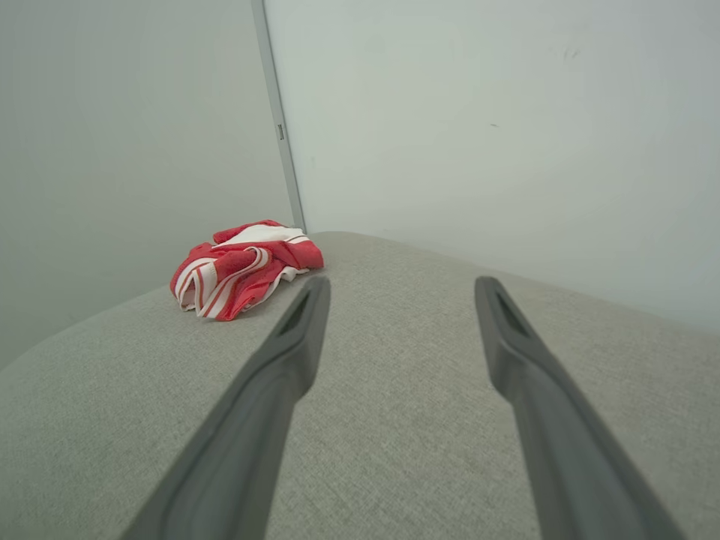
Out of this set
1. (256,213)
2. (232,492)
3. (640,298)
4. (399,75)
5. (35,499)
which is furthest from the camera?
(256,213)

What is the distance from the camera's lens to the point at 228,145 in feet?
2.950

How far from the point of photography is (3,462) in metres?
0.298

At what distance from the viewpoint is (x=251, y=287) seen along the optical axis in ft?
1.362

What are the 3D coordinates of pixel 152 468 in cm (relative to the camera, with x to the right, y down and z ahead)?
(-14.0, 13.4, 25.8)

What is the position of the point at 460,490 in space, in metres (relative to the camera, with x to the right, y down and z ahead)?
(0.057, 0.125, 0.201)

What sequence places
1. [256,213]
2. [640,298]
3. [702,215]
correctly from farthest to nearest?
[256,213]
[640,298]
[702,215]

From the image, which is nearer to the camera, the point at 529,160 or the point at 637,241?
the point at 637,241

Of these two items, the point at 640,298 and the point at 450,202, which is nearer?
the point at 640,298

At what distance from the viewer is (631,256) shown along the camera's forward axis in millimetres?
460

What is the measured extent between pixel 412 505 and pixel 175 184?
2.758ft

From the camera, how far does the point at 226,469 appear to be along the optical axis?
6.1cm

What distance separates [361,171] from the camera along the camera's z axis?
0.826m

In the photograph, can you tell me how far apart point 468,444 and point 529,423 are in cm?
18.1

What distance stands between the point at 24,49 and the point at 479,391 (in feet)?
2.850

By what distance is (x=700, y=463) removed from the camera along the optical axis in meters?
0.186

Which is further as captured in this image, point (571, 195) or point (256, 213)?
point (256, 213)

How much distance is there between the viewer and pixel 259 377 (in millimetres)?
77

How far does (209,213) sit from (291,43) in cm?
44.0

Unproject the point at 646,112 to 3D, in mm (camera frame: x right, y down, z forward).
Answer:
(343, -190, 395)

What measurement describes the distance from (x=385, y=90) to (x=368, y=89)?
48 mm

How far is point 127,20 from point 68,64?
0.135 metres

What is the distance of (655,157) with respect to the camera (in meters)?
0.403
